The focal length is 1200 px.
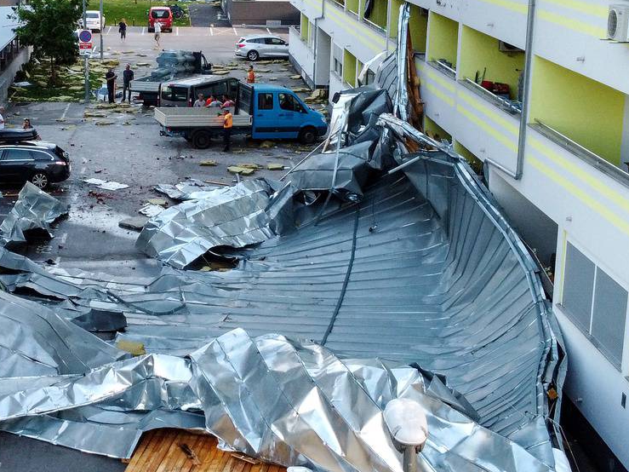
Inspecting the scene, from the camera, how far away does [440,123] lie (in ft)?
94.1

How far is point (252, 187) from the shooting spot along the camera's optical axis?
99.9 ft

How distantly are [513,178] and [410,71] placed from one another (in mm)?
9292

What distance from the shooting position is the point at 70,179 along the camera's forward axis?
114 feet

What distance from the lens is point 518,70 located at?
86.0 ft

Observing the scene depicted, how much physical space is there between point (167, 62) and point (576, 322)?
37.1 m

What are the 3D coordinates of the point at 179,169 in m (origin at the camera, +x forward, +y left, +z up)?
(37.03, 4.20, 2.07)

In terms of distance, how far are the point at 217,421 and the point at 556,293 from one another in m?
6.67

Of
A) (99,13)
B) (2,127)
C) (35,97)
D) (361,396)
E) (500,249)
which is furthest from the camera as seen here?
(99,13)

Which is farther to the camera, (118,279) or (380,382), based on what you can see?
(118,279)

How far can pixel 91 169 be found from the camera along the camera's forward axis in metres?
36.3

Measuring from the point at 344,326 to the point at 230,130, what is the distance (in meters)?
20.4

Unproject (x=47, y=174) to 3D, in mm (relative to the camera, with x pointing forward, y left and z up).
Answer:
(33834, 7652, 1764)

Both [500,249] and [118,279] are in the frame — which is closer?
[500,249]

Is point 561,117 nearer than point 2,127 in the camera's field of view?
Yes

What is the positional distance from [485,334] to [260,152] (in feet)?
71.3

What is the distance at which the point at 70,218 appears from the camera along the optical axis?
3052 centimetres

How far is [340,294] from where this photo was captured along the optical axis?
22225mm

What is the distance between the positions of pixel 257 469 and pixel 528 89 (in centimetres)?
872

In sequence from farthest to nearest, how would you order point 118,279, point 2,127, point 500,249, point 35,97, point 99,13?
1. point 99,13
2. point 35,97
3. point 2,127
4. point 118,279
5. point 500,249

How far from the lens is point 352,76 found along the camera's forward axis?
4405 cm

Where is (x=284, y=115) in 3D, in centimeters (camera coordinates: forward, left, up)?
(4131, 104, 413)

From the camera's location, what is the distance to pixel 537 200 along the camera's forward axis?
2088cm
